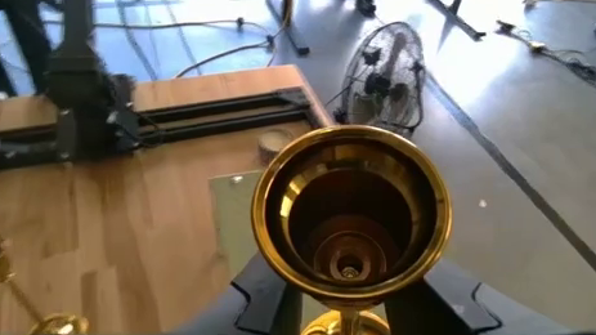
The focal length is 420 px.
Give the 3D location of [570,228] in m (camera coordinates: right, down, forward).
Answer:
(1.208, 0.271, 1.795)

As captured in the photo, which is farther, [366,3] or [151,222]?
[366,3]

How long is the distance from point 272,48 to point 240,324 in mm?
2633

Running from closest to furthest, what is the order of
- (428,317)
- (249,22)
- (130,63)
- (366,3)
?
(428,317) → (130,63) → (249,22) → (366,3)

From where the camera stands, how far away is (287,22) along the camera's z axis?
2759mm

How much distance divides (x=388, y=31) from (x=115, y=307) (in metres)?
1.550

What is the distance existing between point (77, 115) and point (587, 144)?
8.150ft

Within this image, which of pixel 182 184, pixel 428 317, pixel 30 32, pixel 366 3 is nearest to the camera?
pixel 428 317

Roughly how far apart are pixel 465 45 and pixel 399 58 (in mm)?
1337

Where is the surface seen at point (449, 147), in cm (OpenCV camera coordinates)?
(77.9, -10.1, 211.6)

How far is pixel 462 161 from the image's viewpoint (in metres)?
2.045

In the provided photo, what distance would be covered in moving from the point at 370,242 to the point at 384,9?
3330 millimetres

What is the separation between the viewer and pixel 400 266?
3.00 inches

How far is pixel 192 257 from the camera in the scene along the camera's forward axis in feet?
1.915

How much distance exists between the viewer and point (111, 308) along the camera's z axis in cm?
52.2

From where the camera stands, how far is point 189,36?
2576 mm

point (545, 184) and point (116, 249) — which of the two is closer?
point (116, 249)

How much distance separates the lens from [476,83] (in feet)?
8.431

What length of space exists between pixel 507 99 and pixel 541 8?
61.14 inches

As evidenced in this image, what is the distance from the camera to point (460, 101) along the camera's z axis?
2408mm

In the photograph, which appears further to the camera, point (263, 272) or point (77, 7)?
point (77, 7)

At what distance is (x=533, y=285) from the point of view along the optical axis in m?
1.576

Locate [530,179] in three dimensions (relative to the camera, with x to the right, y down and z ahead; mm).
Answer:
(1137, 60, 1995)
